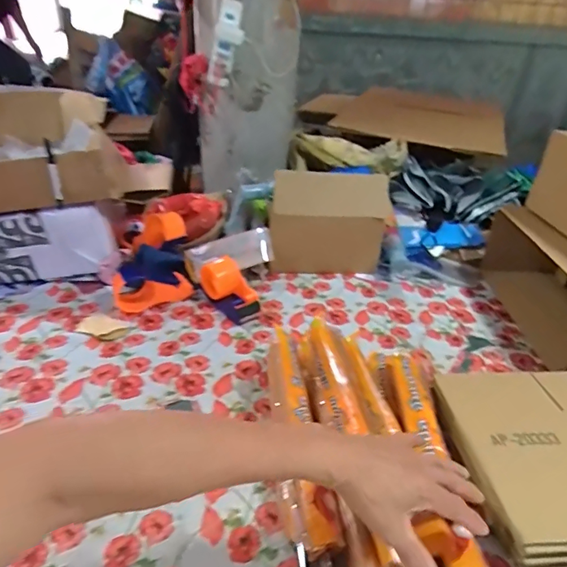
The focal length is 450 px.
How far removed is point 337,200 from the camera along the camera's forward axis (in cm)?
105.3

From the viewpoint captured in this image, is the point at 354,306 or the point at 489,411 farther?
the point at 354,306

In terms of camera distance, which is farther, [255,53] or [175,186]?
[175,186]

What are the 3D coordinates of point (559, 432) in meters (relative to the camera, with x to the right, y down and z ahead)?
(0.374, 0.202, 0.613)

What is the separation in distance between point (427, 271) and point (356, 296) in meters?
0.204

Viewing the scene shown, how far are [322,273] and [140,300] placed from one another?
41.7 centimetres

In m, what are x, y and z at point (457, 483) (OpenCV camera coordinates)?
(0.171, 0.196, 0.443)

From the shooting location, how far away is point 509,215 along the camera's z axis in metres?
1.067

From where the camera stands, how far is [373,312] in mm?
947

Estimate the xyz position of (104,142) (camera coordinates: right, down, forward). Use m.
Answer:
(-0.396, -0.313, 1.002)

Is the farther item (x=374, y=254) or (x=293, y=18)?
(x=293, y=18)

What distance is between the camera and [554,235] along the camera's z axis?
3.498 feet

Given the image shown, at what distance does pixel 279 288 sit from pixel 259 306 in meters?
0.108

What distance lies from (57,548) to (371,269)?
2.692ft

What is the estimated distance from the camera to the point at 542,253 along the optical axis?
110.6cm

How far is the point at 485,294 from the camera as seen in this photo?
3.392 ft

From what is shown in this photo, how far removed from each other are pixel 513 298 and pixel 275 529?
2.953 ft

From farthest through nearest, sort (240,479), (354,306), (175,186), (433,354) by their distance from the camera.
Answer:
(175,186), (354,306), (433,354), (240,479)

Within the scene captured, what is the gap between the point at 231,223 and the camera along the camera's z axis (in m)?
1.047

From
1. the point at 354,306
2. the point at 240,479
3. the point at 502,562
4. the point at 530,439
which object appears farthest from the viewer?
the point at 354,306

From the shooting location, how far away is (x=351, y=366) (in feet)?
2.031

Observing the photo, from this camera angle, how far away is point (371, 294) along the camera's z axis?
1008mm

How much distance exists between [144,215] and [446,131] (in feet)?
3.917
